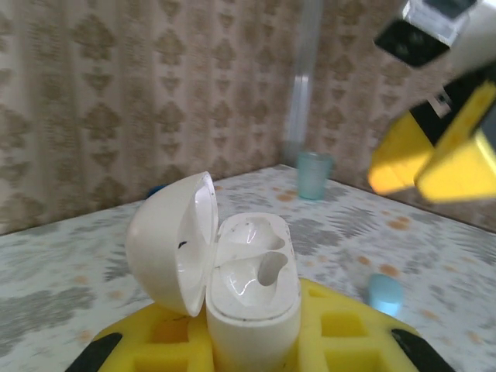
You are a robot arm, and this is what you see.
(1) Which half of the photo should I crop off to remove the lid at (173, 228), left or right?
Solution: Left.
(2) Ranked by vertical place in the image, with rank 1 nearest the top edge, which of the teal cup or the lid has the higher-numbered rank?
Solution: The lid.
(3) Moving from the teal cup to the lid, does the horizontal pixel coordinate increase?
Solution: No.
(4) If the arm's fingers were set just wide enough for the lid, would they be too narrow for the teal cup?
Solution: Yes.
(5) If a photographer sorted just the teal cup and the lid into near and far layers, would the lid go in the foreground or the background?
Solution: The foreground.
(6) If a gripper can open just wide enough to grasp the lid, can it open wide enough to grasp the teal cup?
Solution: No.
